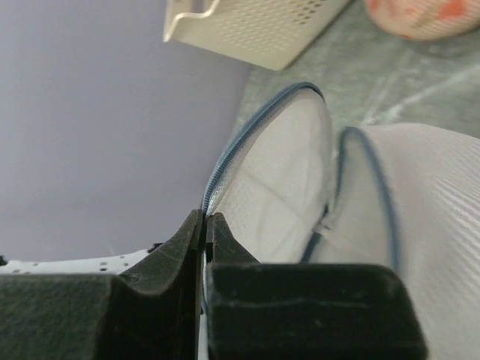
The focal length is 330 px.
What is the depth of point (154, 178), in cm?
71.2
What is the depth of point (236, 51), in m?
0.482
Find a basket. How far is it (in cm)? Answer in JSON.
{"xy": [258, 31], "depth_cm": 44.5}
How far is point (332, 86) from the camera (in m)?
0.414
